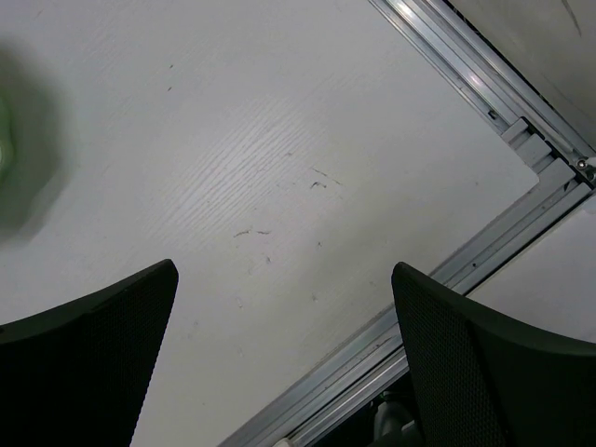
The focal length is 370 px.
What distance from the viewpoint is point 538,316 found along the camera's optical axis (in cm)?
31.0

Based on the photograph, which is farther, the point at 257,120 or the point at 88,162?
the point at 88,162

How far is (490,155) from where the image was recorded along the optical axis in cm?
31.1

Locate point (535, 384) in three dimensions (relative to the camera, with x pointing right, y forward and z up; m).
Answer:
(0.037, 0.056, -0.024)

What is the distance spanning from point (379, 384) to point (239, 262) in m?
0.173

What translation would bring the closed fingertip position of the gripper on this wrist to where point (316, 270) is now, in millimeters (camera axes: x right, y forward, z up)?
(23, 190, -22)

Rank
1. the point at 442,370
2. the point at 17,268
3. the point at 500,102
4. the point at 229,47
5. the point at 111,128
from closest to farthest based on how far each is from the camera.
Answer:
the point at 442,370
the point at 500,102
the point at 229,47
the point at 111,128
the point at 17,268

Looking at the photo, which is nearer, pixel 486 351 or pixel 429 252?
pixel 486 351

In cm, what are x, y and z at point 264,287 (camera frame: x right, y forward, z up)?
(-3.3, 34.8, -5.5)

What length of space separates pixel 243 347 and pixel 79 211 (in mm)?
222

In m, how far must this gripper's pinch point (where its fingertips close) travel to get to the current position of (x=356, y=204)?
0.195

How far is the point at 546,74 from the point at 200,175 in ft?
1.050

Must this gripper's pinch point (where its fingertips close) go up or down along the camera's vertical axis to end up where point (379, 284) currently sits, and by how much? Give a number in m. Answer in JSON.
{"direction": "down", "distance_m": 0.034}

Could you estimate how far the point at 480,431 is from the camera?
7.5cm

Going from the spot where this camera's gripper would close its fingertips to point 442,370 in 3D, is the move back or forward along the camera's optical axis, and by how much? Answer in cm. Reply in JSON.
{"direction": "back", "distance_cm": 5.5}

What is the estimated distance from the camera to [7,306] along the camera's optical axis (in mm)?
397

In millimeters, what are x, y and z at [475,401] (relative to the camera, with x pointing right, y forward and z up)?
(37, 76, -37)

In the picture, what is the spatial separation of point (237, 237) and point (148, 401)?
0.642ft

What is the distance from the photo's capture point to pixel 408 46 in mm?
318

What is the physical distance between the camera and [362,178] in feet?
1.081

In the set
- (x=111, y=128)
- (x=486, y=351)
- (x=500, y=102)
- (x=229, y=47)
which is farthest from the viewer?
(x=111, y=128)

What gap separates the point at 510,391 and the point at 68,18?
48.3 cm

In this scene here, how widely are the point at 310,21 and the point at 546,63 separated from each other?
20.5 centimetres

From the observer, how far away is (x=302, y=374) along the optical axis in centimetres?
34.5

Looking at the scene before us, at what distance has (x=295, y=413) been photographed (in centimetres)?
35.1

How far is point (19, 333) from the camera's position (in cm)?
7.9

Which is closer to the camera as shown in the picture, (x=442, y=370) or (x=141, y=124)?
(x=442, y=370)
